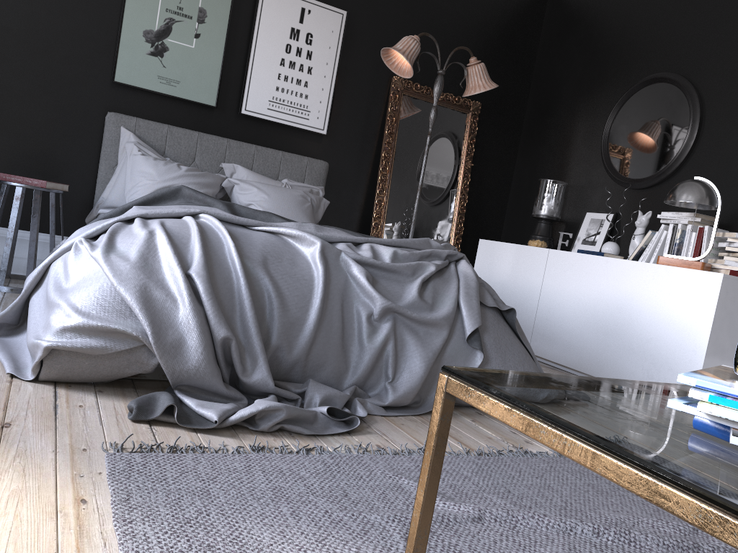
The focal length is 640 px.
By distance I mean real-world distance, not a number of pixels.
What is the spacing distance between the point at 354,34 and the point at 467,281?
3301mm

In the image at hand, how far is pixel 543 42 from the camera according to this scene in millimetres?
6377

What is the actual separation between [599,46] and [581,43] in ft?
0.81

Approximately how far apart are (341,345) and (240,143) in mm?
2905

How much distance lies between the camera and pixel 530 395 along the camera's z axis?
859 mm

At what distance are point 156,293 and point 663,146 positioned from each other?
13.6ft

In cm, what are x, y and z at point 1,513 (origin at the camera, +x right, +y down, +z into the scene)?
(-80, 49, 140)

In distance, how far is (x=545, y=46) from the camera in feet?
20.8

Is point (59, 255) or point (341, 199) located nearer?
point (59, 255)

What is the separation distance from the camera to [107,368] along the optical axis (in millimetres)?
2338

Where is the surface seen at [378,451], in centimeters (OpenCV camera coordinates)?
(3, 56, 221)

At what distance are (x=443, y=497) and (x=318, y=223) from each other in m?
4.05

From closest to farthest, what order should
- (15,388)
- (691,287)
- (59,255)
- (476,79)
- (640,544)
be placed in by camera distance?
(640,544)
(15,388)
(59,255)
(691,287)
(476,79)

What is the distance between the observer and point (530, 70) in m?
6.44

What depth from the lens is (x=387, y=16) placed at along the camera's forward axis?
5.68 meters

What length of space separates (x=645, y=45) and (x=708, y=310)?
260 centimetres

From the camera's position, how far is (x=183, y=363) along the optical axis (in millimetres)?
2306

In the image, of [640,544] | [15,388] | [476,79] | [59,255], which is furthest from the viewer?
[476,79]

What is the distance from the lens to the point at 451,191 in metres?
6.13

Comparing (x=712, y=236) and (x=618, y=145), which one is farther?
(x=618, y=145)

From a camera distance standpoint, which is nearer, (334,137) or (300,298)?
(300,298)

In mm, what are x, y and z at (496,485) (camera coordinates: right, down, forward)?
(417, 645, 2096)

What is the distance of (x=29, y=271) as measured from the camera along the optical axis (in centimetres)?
400
